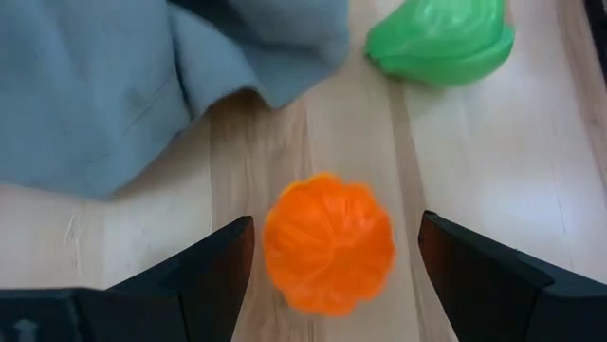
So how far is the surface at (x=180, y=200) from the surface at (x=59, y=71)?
approximately 2.4 inches
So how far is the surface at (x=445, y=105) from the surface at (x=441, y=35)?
approximately 1.8 inches
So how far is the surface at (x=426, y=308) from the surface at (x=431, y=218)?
approximately 2.6 inches
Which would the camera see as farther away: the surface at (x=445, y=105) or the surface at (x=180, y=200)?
the surface at (x=445, y=105)
